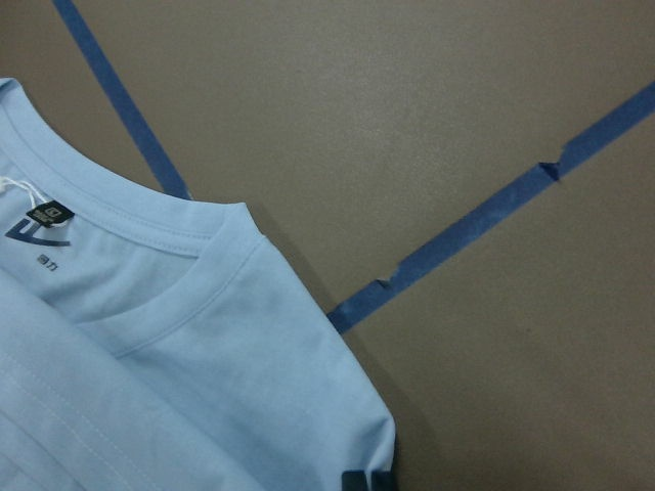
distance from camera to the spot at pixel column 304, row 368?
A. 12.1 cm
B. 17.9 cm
B
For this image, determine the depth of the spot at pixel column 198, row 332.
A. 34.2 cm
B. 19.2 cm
B
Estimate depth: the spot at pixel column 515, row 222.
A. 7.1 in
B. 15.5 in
A
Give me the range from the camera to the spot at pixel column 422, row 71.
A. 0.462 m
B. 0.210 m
B
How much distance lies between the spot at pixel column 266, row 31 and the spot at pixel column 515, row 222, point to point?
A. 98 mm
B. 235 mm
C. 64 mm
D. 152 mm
D
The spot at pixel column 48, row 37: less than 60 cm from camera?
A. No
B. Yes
B
